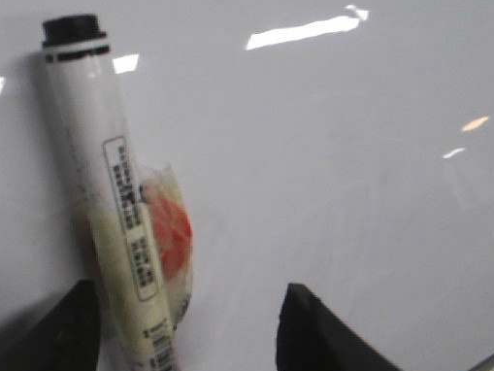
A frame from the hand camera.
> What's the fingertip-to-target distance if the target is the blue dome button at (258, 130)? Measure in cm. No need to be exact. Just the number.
Blue dome button not visible.
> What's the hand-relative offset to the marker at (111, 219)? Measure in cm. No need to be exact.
left: 2, then up: 2, then forward: 1
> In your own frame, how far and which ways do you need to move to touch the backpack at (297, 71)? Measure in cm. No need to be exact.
Can't see any backpack.
